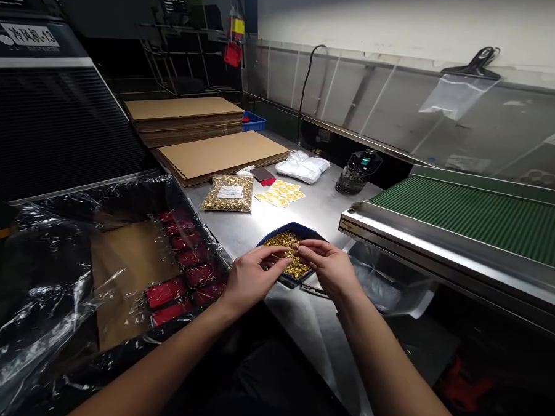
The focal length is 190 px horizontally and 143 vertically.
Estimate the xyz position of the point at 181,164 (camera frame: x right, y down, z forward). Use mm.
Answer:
(-376, -230, 744)

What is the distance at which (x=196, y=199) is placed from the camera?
682 mm

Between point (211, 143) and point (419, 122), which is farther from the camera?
point (211, 143)

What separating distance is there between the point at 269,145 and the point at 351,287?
855 mm

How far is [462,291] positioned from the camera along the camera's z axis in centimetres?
34.2

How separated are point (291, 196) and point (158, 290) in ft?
1.82

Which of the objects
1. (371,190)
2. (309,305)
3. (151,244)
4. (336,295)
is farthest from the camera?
(371,190)

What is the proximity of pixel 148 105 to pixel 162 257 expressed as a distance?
970mm

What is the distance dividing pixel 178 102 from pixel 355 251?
1.21 metres

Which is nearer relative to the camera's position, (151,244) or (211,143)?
(151,244)

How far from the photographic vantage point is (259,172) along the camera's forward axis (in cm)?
81.2

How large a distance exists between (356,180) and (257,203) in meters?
0.40

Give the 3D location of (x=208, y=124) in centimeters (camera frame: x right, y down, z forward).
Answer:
(-34.3, -54.9, 92.6)

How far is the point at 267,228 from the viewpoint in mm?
624

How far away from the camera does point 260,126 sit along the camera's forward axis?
1.13 meters

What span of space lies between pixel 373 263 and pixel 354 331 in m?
0.28

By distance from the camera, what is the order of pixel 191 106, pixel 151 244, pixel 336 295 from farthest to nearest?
1. pixel 191 106
2. pixel 151 244
3. pixel 336 295

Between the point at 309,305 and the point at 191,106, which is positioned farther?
the point at 191,106

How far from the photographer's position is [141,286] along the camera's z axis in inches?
21.42

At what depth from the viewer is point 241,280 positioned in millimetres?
291

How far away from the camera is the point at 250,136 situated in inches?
39.26

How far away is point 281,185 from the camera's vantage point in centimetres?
77.2

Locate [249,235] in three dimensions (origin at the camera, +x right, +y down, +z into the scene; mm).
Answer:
(-85, 112, 597)
